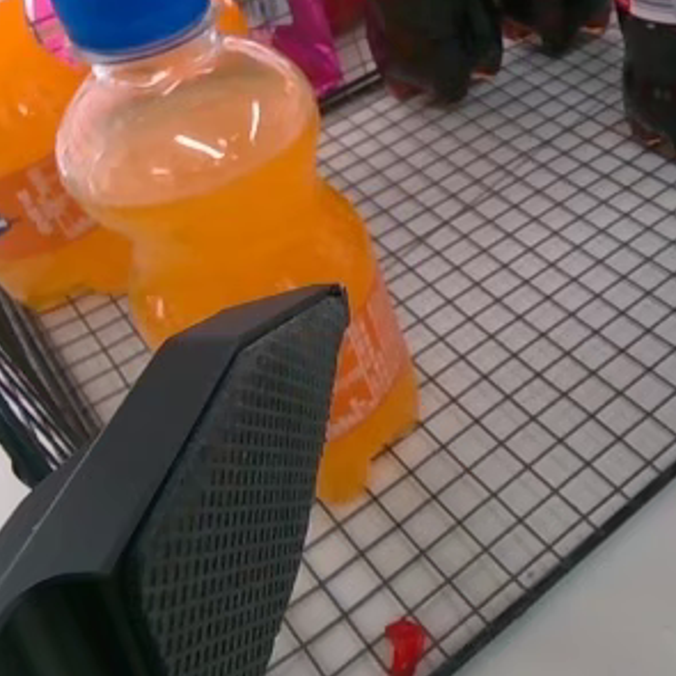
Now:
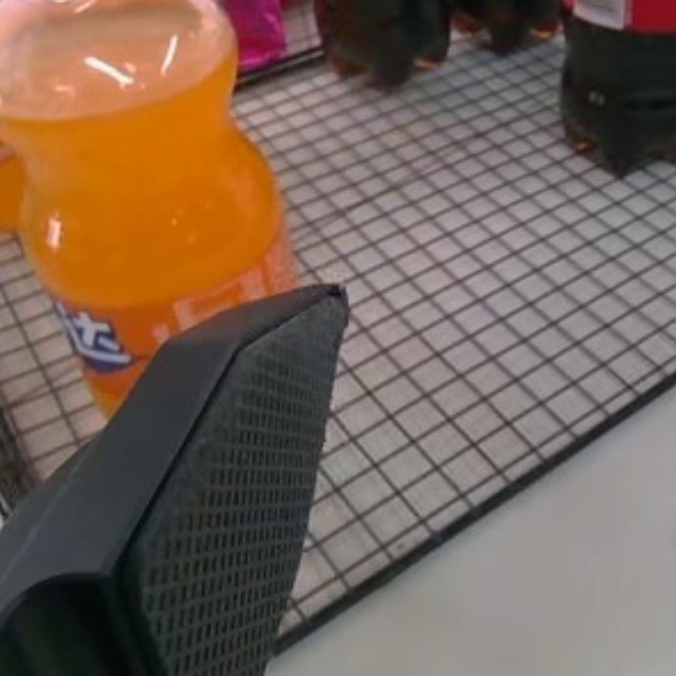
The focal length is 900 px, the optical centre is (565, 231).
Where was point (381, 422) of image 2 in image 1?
[493, 450]
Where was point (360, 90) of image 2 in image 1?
[421, 111]
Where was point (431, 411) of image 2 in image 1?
[540, 433]
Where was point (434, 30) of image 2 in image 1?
[487, 42]
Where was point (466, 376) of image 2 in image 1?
[569, 394]
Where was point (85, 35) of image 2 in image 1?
[174, 115]
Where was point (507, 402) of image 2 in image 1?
[614, 416]
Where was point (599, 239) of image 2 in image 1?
out of view
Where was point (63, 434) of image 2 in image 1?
hidden
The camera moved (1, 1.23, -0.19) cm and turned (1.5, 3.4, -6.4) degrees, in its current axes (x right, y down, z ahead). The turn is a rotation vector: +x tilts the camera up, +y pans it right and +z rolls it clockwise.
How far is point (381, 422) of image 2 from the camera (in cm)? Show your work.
Same point in image 1: (493, 450)
Lens distortion: small
Corrected for the turn = (493, 450) rotated by (-1.5, -3.4, 6.4) degrees = (413, 464)
Parallax in y = 464 - 422 = 42 px
Pixels from centre = 464 - 231 = 233 px
Depth = (focal length · move down - pixels from centre · move ahead) / parallax = (900 · 1.23 - 233 · (-0.19)) / 42 = (1107 - (-44.27)) / 42 = 1151.27 / 42 = 27.4 cm
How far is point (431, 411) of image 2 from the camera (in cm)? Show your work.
Same point in image 1: (540, 433)
Lens distortion: small
Corrected for the turn = (540, 433) rotated by (-1.5, -3.4, 6.4) degrees = (462, 452)
Parallax in y = 452 - 411 = 41 px
Pixels from centre = 452 - 231 = 221 px
Depth = (focal length · move down - pixels from centre · move ahead) / parallax = (900 · 1.23 - 221 · (-0.19)) / 41 = (1107 - (-41.99)) / 41 = 1148.99 / 41 = 28.0 cm
